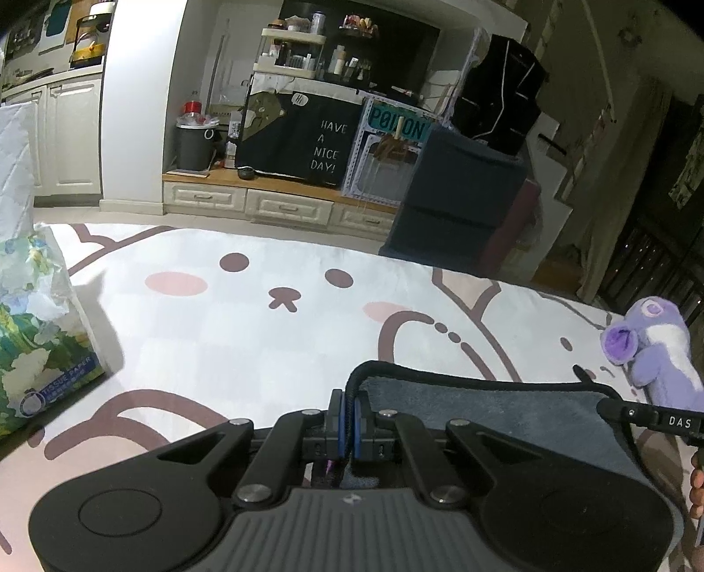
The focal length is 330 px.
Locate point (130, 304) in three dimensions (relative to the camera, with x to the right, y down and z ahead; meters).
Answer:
(-0.151, -0.012, 0.190)

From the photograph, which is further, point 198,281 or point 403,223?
point 403,223

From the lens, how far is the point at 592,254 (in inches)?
87.31

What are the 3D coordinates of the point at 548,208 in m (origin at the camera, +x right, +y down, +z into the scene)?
(1.334, -0.759, 1.839)

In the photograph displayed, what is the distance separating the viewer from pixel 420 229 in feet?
3.177

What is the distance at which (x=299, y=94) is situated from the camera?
136.4 centimetres

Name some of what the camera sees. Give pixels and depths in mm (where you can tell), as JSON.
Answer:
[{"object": "black cloth", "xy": [308, 137], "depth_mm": 1527}, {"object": "gray towel", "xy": [484, 409], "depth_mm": 198}, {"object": "tissue pack", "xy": [40, 352]}]

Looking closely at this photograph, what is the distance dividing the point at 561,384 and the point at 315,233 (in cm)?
170.9

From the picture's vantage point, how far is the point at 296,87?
1.338 metres

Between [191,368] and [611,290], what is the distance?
313.3 cm

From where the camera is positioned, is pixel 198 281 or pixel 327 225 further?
pixel 327 225

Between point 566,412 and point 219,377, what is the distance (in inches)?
10.08

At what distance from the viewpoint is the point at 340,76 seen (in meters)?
1.331

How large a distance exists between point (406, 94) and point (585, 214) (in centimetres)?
191.8

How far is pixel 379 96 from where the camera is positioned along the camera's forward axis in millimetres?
1382

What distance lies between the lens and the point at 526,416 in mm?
204

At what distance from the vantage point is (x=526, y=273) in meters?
2.222

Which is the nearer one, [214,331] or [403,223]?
[214,331]
